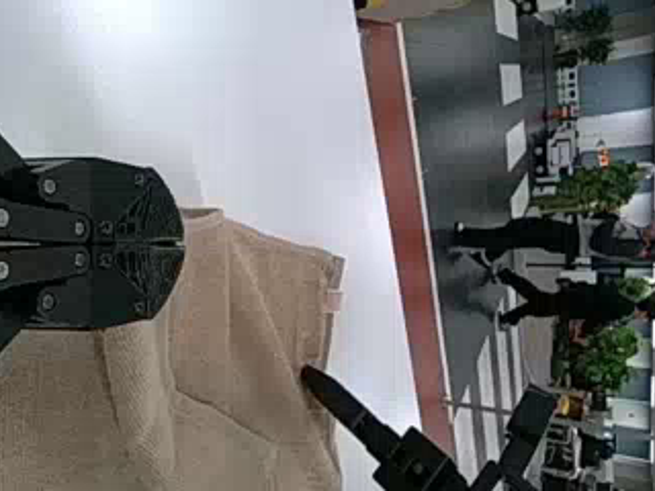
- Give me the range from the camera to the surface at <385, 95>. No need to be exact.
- 2.7 m
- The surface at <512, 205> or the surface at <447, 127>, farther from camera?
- the surface at <512, 205>
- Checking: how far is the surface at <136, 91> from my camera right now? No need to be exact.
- 0.3 m
